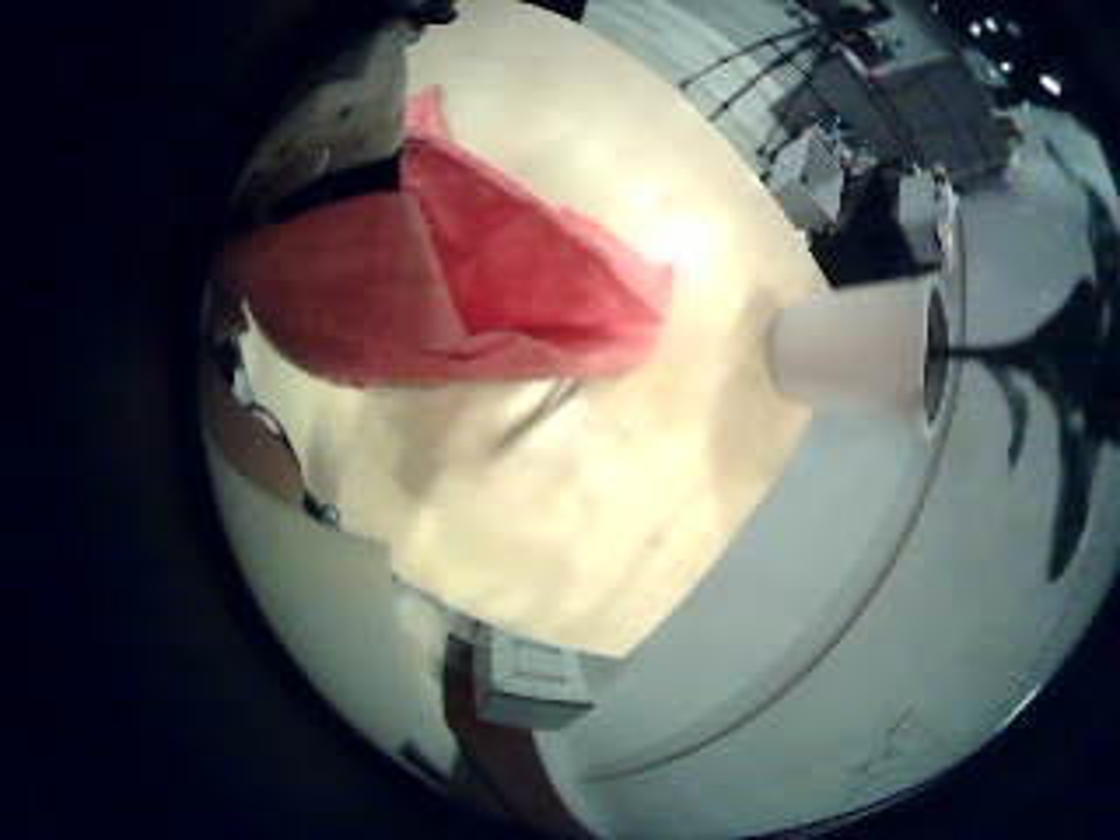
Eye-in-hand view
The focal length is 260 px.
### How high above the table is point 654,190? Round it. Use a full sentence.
Point 654,190 is 0 centimetres above the table.

